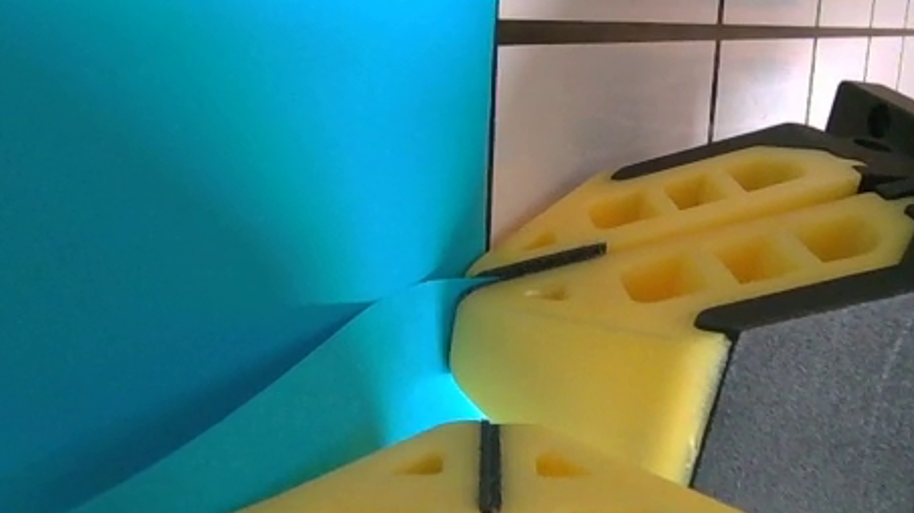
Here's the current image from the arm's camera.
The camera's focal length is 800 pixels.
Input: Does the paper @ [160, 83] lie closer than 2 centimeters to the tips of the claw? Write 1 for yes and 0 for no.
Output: 0
